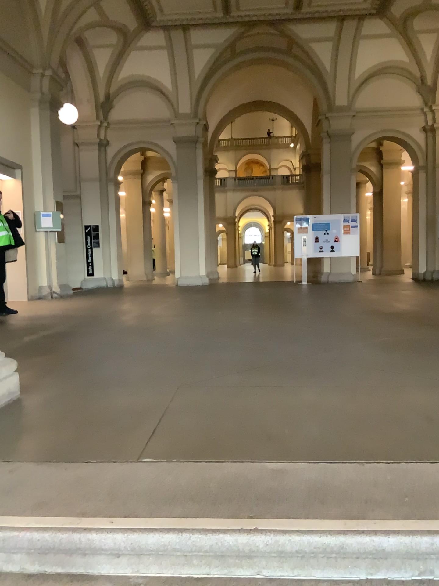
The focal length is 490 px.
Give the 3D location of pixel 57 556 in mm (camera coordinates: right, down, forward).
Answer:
(-452, 754, 1364)

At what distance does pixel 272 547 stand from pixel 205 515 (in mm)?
196

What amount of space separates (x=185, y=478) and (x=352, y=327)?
3.29 meters

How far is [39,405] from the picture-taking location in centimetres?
242

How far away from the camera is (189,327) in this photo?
4.82m

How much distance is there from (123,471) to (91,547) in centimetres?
31

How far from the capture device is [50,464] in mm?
1704

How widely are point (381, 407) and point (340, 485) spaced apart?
83 cm

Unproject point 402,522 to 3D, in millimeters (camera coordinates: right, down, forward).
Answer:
(495, 633, 1312)

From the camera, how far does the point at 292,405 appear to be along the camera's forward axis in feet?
7.70

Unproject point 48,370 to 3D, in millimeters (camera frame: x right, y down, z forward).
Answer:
(-1105, 545, 3158)

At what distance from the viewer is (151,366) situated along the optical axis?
10.7ft

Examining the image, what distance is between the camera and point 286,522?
1.32 metres

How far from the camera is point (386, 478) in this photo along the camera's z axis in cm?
155

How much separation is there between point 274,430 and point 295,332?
2447 millimetres

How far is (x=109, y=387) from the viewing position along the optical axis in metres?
2.75

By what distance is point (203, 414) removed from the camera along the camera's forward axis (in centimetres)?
224
